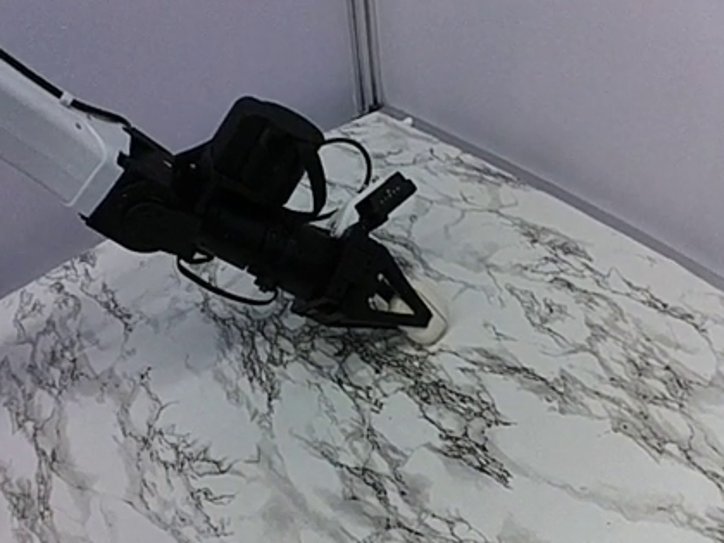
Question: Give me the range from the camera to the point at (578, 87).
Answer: 24.2 in

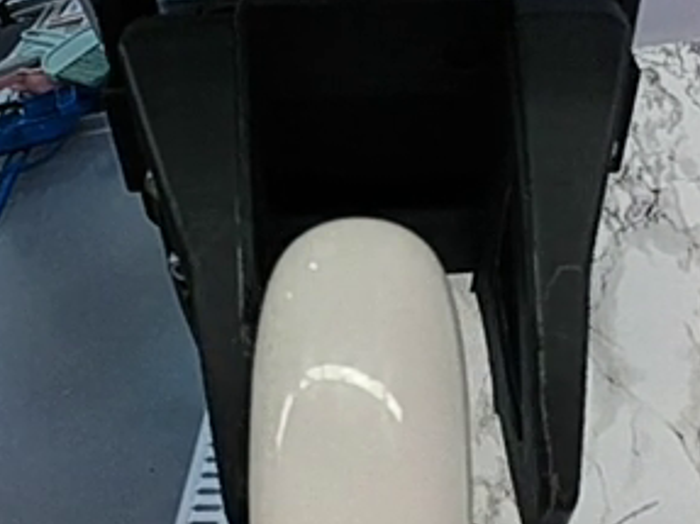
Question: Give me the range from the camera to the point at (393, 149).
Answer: 6.3 in

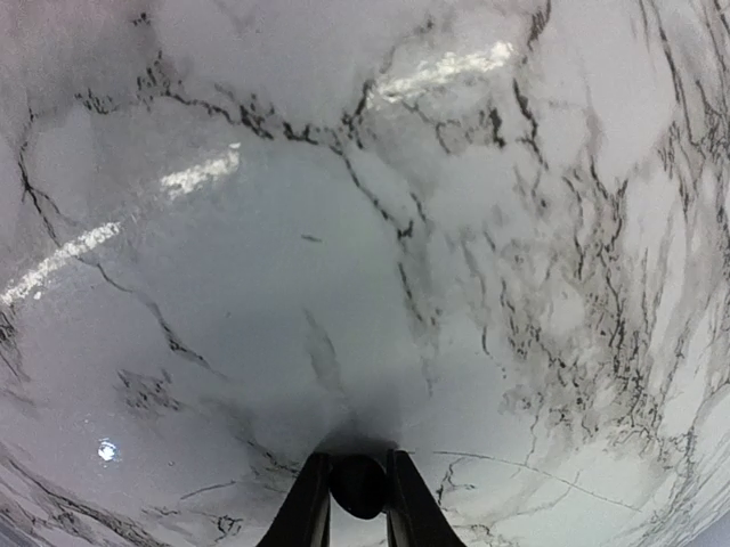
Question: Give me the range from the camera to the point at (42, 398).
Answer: 3.0 in

